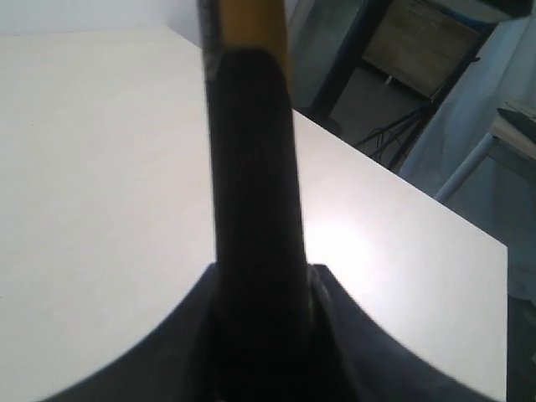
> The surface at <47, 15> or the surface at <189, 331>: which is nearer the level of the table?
the surface at <47, 15>
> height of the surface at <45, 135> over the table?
0.0 centimeters
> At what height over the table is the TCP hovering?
17.8 centimeters
